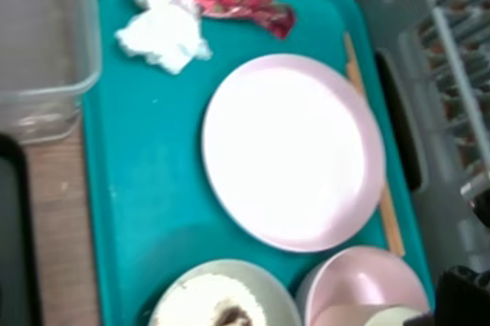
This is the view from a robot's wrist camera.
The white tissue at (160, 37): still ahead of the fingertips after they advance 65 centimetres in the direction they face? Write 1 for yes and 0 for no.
0
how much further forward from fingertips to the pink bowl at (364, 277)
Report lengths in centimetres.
~23.2 centimetres.
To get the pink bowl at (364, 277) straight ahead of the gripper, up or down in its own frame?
Down.
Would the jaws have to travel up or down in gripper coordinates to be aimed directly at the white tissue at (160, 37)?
Down.
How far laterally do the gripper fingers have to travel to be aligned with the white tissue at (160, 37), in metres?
0.053 metres left.
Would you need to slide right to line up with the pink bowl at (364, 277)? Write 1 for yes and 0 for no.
1
